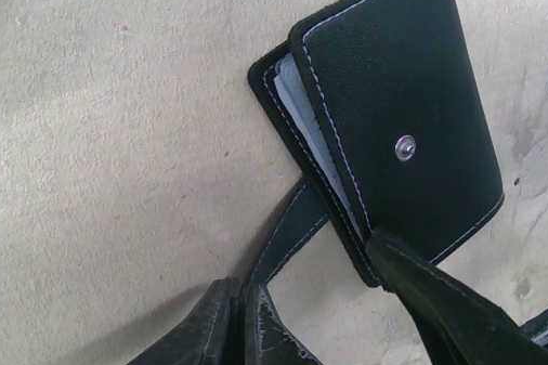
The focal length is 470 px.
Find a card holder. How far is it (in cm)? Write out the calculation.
Location: (406, 177)
Edge pixels: (307, 175), (474, 79)
Size in the image = √((474 - 307)² + (175 - 79)²) = 193 px
Physical size ≈ 7.2 cm
Depth = focal length × physical size / size in the image = 470 × 7.2 / 193 = 17.5 cm
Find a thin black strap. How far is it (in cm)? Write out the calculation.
Location: (301, 220)
Edge pixels: (271, 278), (317, 191)
Size in the image = √((317 - 271)² + (278 - 191)²) = 98 px
Physical size ≈ 3.6 cm
Depth = focal length × physical size / size in the image = 470 × 3.6 / 98 = 17.3 cm
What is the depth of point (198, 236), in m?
0.157
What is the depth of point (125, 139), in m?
0.138
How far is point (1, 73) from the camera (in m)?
0.120
